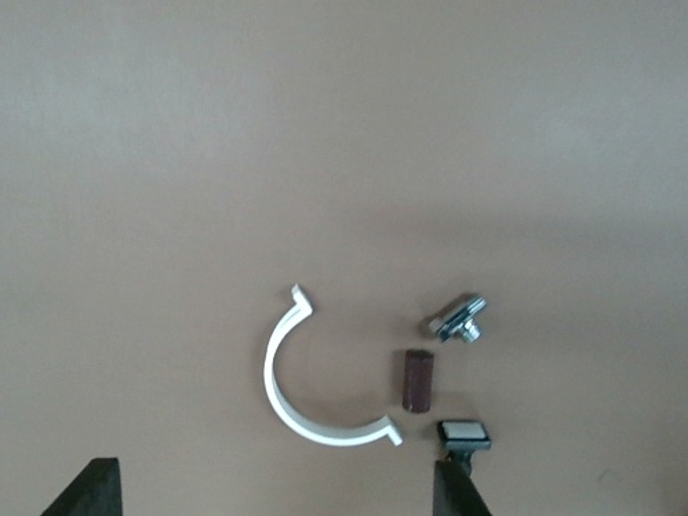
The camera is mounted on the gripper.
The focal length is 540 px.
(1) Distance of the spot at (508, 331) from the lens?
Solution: around 567 mm
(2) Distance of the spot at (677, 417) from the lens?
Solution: around 602 mm
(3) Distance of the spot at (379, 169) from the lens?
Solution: around 526 mm
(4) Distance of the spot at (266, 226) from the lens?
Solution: around 528 mm
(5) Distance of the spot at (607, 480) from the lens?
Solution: around 611 mm
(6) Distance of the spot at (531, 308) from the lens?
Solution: around 565 mm
